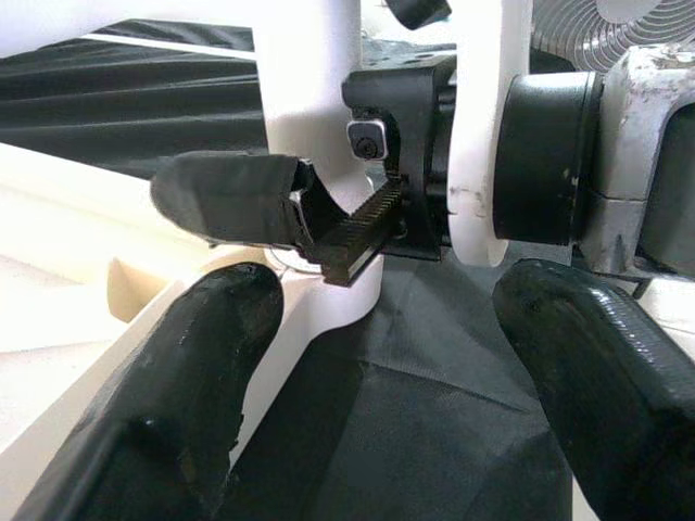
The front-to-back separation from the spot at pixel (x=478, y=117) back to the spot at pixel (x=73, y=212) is 6 inches.
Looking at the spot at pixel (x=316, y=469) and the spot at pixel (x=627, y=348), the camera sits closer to the spot at pixel (x=627, y=348).
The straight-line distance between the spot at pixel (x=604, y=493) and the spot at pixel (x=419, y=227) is 3 inches.
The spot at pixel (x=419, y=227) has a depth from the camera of 5 inches.
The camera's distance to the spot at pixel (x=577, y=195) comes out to 4 inches.
